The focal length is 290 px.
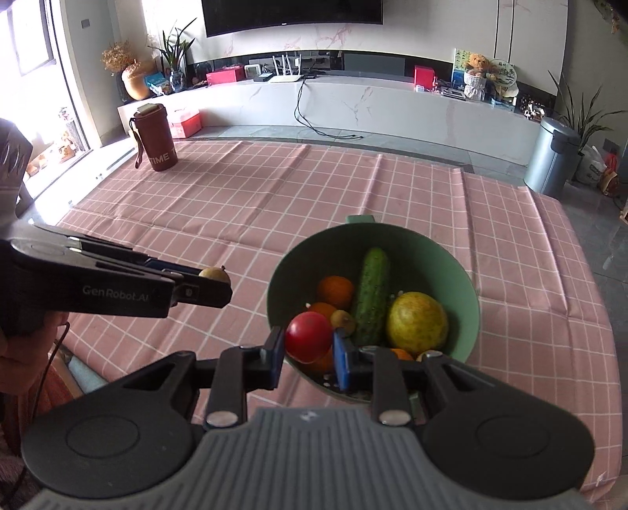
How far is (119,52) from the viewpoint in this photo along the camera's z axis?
1613mm

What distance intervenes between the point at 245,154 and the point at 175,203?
0.211 m

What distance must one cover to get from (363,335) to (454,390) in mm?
211

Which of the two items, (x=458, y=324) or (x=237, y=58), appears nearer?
(x=458, y=324)

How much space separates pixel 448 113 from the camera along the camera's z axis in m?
1.407

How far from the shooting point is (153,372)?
0.074 meters

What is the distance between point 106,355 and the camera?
308 millimetres

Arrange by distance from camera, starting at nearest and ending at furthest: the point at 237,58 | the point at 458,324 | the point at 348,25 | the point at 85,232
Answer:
the point at 458,324 → the point at 85,232 → the point at 348,25 → the point at 237,58

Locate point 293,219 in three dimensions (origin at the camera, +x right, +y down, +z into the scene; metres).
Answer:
(-0.026, -0.070, 0.463)

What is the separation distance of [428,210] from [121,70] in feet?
9.079

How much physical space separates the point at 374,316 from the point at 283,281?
0.096 meters

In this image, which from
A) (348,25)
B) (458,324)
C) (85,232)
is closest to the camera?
(458,324)

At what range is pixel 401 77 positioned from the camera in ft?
5.195

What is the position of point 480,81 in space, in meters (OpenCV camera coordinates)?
(1.008, -1.080, 1.267)

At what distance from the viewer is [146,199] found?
55.0cm

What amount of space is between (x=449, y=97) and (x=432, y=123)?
0.203 m

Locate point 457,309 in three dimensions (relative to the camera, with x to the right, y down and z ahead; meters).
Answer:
(0.149, 0.046, 0.268)

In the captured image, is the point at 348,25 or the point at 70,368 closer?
the point at 70,368

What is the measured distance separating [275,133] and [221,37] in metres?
0.945

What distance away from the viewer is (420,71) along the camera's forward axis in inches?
55.77

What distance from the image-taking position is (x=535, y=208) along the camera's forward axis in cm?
45.7

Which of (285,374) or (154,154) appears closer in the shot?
(285,374)

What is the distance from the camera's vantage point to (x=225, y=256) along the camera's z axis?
41.5cm
